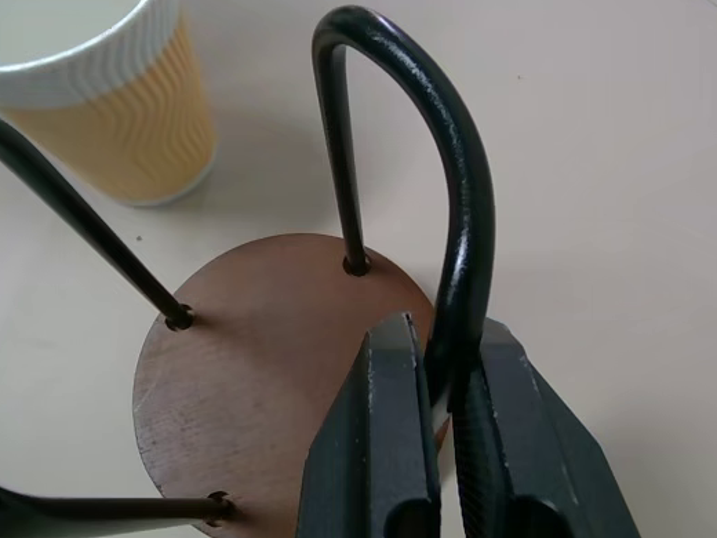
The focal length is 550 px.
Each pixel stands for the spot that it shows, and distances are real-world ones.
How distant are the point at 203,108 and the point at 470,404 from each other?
17.6 centimetres

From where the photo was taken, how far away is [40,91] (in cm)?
15.4

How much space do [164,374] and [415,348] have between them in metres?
0.13

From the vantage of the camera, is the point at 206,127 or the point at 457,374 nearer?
the point at 457,374

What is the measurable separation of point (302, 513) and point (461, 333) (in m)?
0.03

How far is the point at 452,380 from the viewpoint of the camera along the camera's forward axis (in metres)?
0.08

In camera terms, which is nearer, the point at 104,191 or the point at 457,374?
the point at 457,374

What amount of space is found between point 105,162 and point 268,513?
0.13 m

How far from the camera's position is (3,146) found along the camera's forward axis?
102mm

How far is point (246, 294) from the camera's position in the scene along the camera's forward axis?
18.7 centimetres

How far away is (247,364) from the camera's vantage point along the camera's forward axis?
170 mm

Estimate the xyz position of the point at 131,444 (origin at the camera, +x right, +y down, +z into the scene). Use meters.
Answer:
(-0.074, 0.057, 0.178)

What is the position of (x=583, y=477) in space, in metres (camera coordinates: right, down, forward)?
(0.026, 0.024, 0.061)

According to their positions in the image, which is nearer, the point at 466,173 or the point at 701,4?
the point at 466,173

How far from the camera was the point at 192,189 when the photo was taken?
0.727 ft

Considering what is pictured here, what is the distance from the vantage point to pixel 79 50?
0.485 feet

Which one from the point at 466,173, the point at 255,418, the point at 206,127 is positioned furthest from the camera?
the point at 206,127

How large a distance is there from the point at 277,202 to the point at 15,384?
114 mm

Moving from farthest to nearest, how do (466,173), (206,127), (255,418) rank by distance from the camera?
1. (206,127)
2. (255,418)
3. (466,173)

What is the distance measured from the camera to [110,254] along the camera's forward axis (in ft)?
0.42

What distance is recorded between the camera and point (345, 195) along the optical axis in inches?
5.74

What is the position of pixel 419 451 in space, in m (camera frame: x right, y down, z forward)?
(0.007, 0.021, 0.062)
